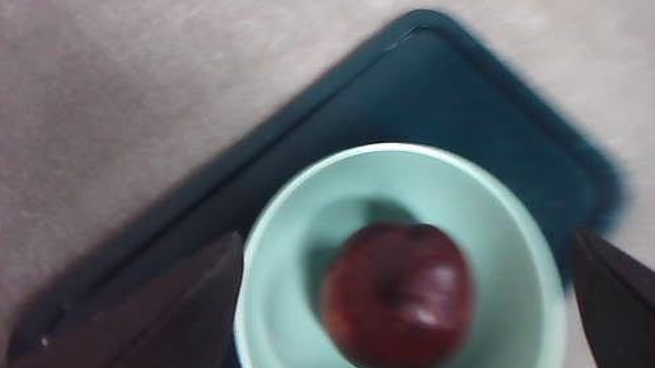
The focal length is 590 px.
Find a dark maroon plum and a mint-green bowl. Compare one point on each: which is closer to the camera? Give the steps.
Dark maroon plum: at (399, 297), depth ≈ 22.7 cm
Mint-green bowl: at (515, 242), depth ≈ 25.3 cm
Depths: 22.7 < 25.3
Closer: dark maroon plum
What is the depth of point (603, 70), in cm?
36.5
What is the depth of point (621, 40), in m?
0.378
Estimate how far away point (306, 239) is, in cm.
26.3
